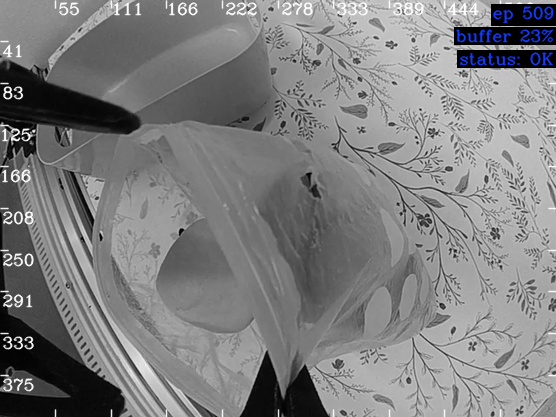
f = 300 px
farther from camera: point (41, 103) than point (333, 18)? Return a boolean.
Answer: false
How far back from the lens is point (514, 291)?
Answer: roughly 0.251 m
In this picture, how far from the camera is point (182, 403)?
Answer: roughly 0.291 m
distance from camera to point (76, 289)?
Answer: roughly 0.350 m
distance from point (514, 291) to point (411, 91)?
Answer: roughly 0.269 m
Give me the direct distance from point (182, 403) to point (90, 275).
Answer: roughly 0.213 m
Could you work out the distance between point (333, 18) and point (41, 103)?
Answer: roughly 0.417 m
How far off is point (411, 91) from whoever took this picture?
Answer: roughly 0.325 m
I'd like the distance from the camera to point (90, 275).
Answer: roughly 0.351 m
